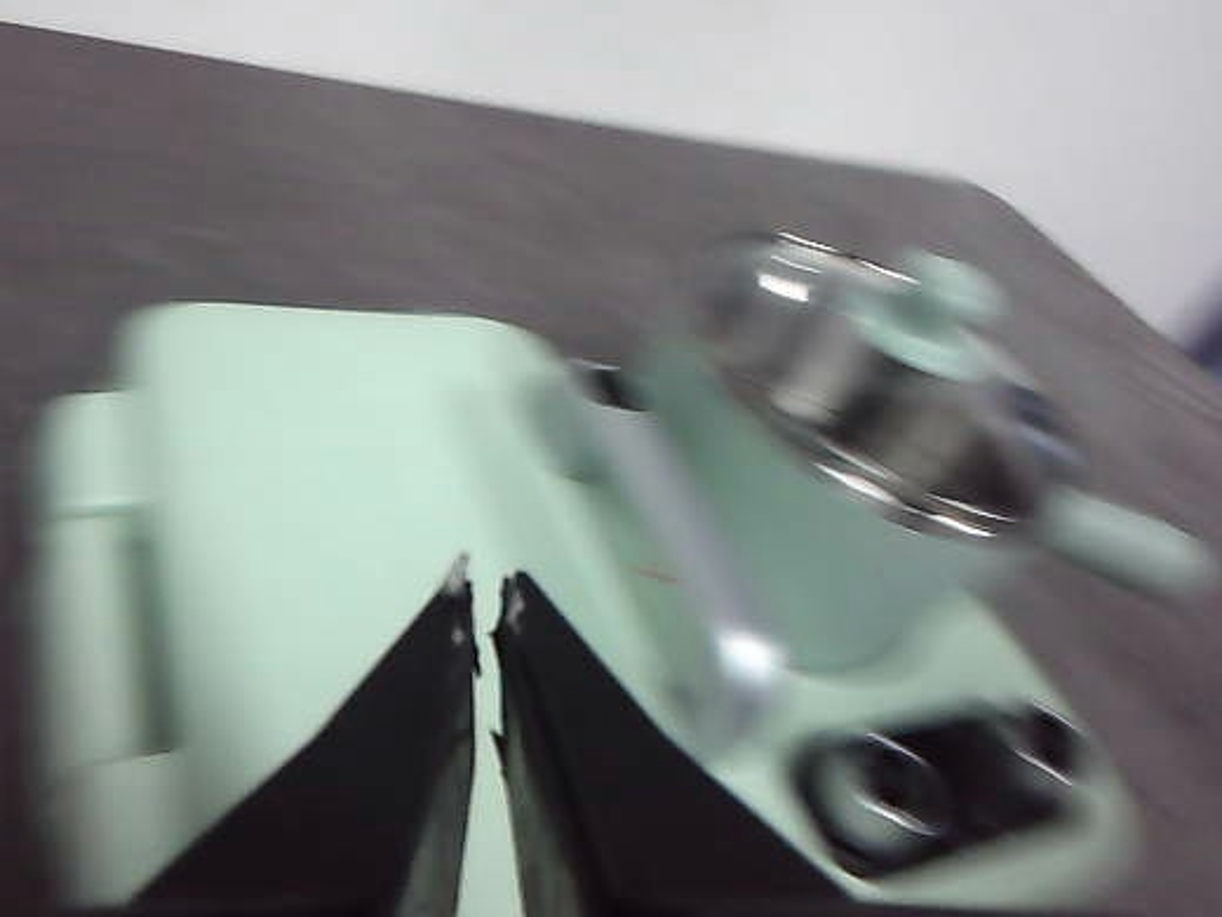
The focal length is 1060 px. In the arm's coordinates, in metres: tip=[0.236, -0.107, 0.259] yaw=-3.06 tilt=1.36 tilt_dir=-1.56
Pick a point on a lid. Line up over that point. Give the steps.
Lid: pixel (863, 358)
Going straight down, the gripper lands: below the image
Offset right in the image ≈ 0.163 m
Offset up in the image ≈ 0.229 m
Image right, in the arm's axes = (cos(yaw), sin(yaw)) = (cos(-3.06), sin(-3.06)) = (-0.997, -0.082)
Image up, in the arm's axes = (-sin(yaw), cos(yaw)) = (0.082, -0.997)
Move = offset right * image right + offset up * image up = 0.163 * (-0.997, -0.082) + 0.229 * (0.082, -0.997) = (-0.144, -0.242) m
Goal = tip + move = (0.236, -0.107) + (-0.144, -0.242) = (0.092, -0.349) m
Distance to move = sqrt((-0.144)^2 + (-0.242)^2) = 0.282 m
Lined up already (within 0.02 m)? 0.282 >= 0.02, so no
